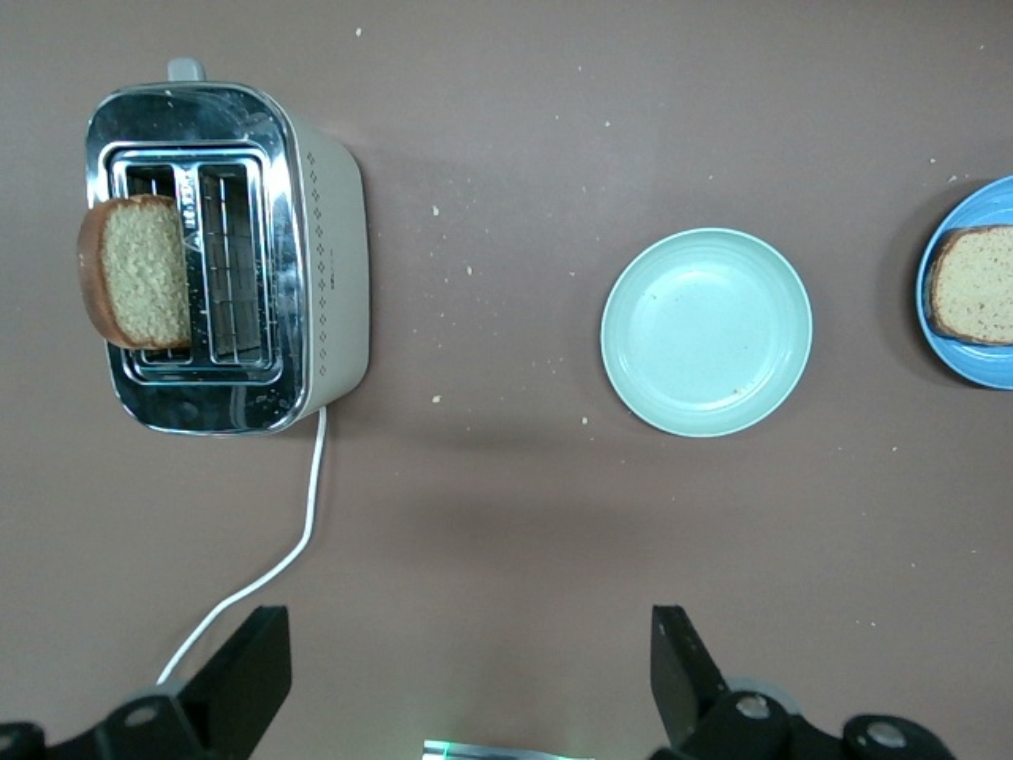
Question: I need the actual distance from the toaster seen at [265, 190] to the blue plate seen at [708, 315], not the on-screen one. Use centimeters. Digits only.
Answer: 40.6

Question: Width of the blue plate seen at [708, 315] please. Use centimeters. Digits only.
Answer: 19.7

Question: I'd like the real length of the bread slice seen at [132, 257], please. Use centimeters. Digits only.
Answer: 10.2

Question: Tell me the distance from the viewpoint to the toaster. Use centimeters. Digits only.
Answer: 42.2

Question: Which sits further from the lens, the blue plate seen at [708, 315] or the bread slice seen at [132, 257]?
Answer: blue plate

